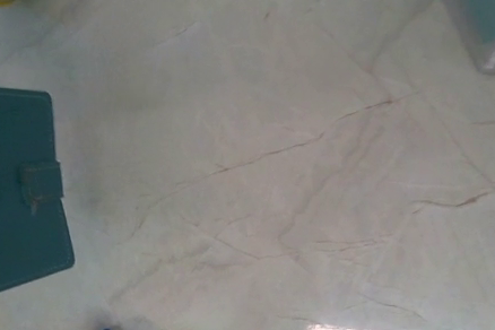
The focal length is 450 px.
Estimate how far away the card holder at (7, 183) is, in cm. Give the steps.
True size: about 10.2 cm
Opposite edges: (7, 88), (7, 288)
Apparent size = 288 - 88 = 200 px
Depth = focal length * true size / apparent size = 450 * 10.2 / 200 = 22.9 cm
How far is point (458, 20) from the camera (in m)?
0.173
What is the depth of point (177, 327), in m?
0.275
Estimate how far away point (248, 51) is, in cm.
22.5
